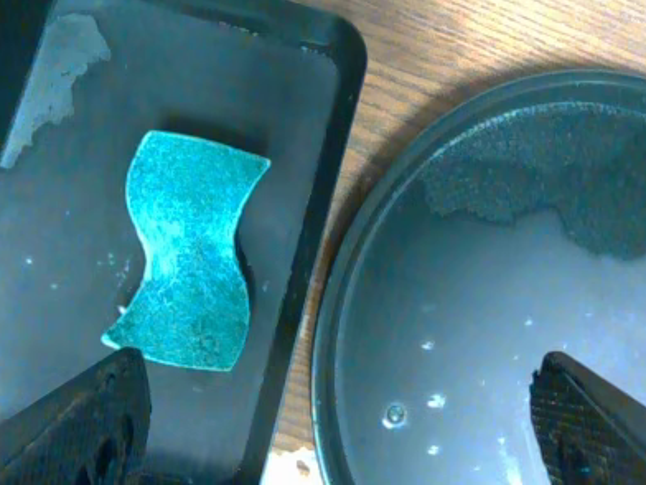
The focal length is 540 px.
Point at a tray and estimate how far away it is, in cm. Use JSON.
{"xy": [131, 47], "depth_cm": 30.7}
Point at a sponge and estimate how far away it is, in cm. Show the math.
Position in the image: (193, 177)
Edges: (170, 363), (204, 141)
Apparent span = sqrt((204 - 170)^2 + (363 - 141)^2) = 225 px
Actual span: about 11.2 cm
Depth = focal length * actual span / apparent span = 540 * 11.2 / 225 = 26.9 cm
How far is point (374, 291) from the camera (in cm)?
31.4
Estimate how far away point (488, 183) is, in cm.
33.6
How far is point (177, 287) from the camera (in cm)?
27.0
